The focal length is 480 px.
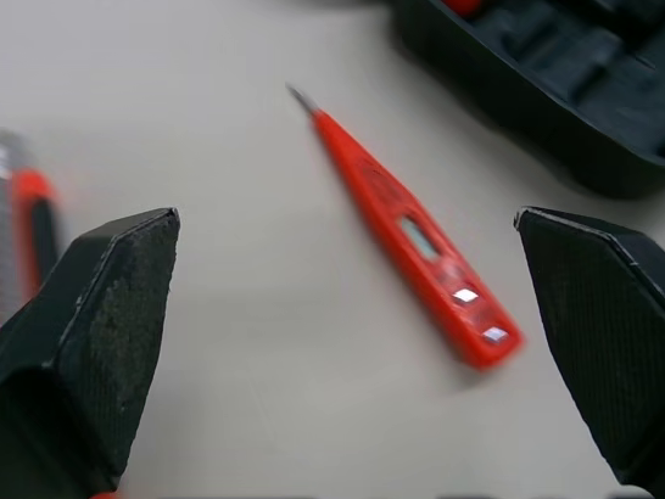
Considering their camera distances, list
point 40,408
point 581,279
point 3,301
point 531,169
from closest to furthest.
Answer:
1. point 40,408
2. point 581,279
3. point 3,301
4. point 531,169

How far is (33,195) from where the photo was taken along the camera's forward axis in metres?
0.172

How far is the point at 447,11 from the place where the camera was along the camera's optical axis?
0.206 m

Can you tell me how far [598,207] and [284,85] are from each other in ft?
0.465

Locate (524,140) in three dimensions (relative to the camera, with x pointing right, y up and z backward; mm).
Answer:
(82, 47, -207)

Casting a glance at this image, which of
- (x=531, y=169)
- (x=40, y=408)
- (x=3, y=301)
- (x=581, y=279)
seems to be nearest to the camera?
(x=40, y=408)

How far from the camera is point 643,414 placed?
6.2 centimetres

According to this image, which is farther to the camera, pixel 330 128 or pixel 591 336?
pixel 330 128

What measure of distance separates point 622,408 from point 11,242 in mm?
179

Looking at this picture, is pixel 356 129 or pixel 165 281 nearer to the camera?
pixel 165 281

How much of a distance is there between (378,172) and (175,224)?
4.23 inches

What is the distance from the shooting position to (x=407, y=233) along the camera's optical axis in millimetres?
176

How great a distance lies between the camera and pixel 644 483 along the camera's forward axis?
64 mm

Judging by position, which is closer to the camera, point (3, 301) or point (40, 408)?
point (40, 408)

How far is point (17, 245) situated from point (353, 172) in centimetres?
12.2

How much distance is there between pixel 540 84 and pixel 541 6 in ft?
0.209

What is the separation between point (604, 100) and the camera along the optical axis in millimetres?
207

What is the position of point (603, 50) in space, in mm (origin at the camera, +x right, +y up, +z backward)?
(125, 92, -221)

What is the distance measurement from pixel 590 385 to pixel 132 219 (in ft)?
0.266

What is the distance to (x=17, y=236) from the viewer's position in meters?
0.161

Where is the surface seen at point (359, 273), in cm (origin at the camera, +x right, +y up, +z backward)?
(1.0, -0.8, -17.1)

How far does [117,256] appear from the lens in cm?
6.8

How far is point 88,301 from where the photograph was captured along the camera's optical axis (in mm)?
60
